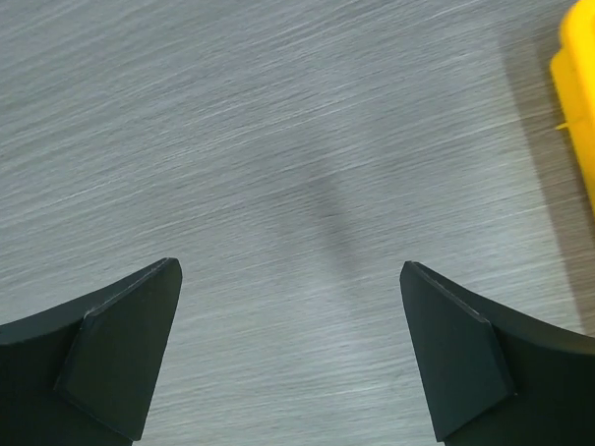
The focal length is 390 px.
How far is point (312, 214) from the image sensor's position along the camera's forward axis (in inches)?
11.95

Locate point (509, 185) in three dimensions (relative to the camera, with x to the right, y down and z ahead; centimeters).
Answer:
(15.2, -2.7, 27.5)

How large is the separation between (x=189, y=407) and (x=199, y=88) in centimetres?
27.1

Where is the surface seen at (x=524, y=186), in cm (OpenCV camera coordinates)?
(16.2, -2.6, 27.3)

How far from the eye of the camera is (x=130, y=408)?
4.21 inches

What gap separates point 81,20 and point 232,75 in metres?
0.154

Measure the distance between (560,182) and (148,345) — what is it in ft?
0.927

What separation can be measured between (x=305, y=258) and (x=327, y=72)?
0.480 ft

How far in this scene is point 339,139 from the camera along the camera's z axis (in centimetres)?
29.7

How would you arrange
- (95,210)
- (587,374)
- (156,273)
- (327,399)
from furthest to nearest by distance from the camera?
(95,210), (327,399), (156,273), (587,374)

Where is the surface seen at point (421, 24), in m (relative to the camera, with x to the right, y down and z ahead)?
(0.091, -0.147, 0.283)

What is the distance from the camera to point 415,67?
0.935 ft

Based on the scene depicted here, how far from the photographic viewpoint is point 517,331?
81 mm

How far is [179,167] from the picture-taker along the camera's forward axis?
324mm

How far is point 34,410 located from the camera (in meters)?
0.068

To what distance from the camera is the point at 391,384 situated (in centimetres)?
29.7

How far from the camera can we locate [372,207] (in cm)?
29.4

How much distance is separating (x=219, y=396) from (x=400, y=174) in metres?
0.236

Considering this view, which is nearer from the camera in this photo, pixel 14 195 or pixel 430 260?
pixel 430 260

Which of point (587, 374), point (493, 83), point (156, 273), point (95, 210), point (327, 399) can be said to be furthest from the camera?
point (95, 210)

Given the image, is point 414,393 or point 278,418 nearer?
point 414,393

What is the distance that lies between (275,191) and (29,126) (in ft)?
0.799

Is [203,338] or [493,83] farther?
[203,338]
